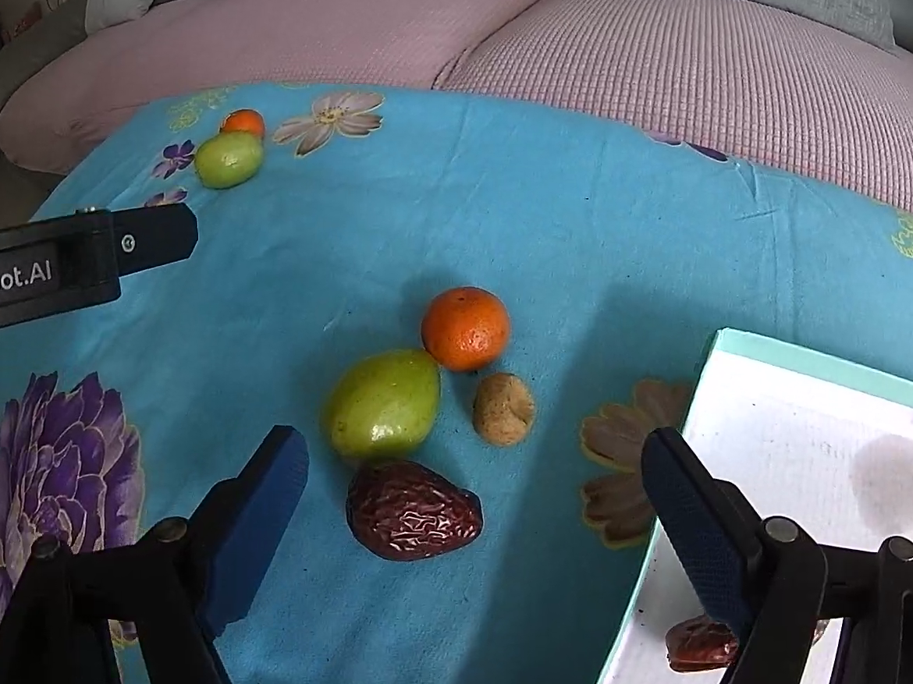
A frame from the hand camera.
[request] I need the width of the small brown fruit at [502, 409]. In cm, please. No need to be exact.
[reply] 2 centimeters
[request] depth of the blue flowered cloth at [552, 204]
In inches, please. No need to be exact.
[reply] 10 inches
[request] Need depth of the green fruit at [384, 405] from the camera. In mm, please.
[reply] 159 millimeters
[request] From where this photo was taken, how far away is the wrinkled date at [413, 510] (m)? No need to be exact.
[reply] 0.14 meters
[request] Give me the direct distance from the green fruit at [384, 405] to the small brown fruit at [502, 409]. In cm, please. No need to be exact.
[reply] 4 centimeters
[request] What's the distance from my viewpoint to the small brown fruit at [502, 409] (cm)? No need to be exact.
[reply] 17 centimeters
